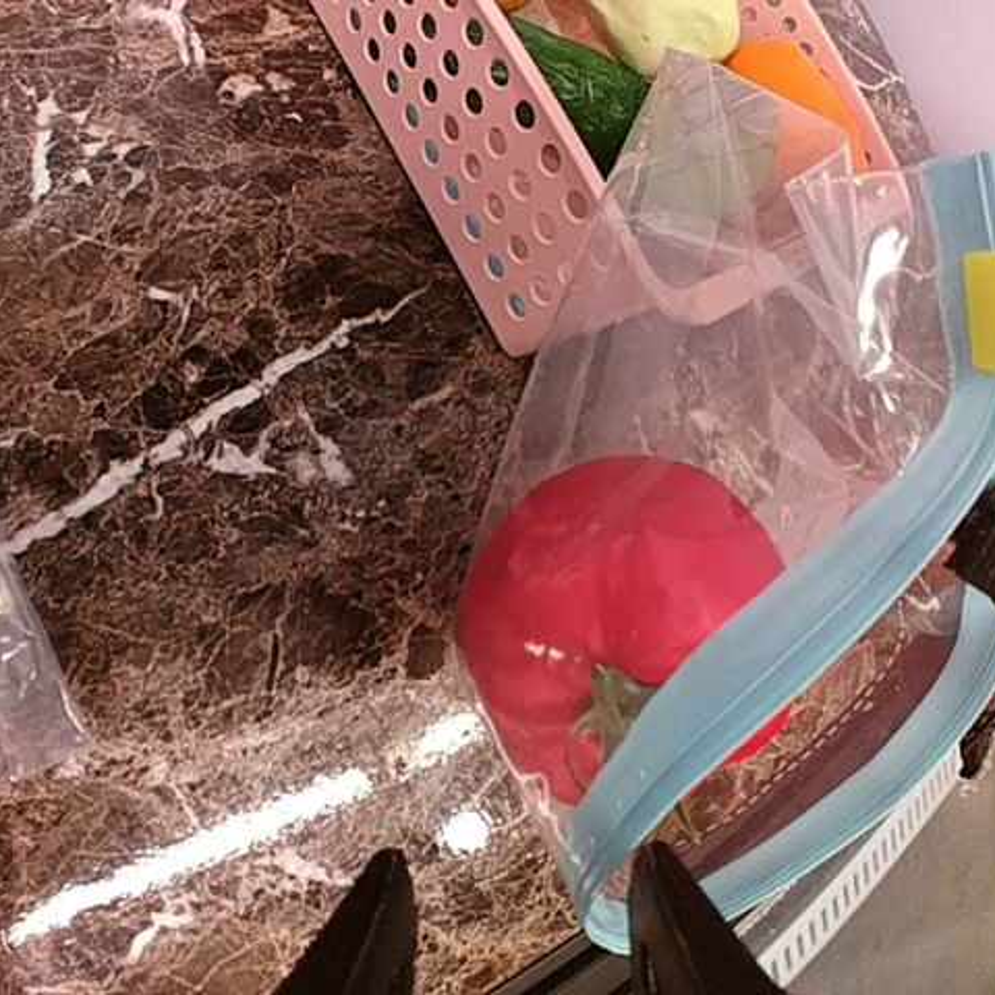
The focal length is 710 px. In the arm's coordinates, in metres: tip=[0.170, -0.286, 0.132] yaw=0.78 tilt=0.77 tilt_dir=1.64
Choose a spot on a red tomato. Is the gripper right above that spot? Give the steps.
Red tomato: pixel (629, 558)
Going straight down, the gripper lands at: (523, 876)
Gap right in the image ≈ 0.034 m
Gap up in the image ≈ 0.047 m
Image right, in the arm's axes = (cos(yaw), sin(yaw)) = (cos(0.78), sin(0.78)) = (0.711, 0.703)
Image up, in the arm's axes = (-sin(yaw), cos(yaw)) = (-0.703, 0.711)
Move = gap right × image right + gap up × image up = 0.034 × (0.711, 0.703) + 0.047 × (-0.703, 0.711) = (-0.009, 0.057) m
New position = tip + move = (0.170, -0.286) + (-0.009, 0.057) = (0.161, -0.229) m
Length of the move = √((-0.009)² + 0.057²) = 0.058 m
Lined up (within 0.02 m)? 0.058 ≥ 0.02, so no
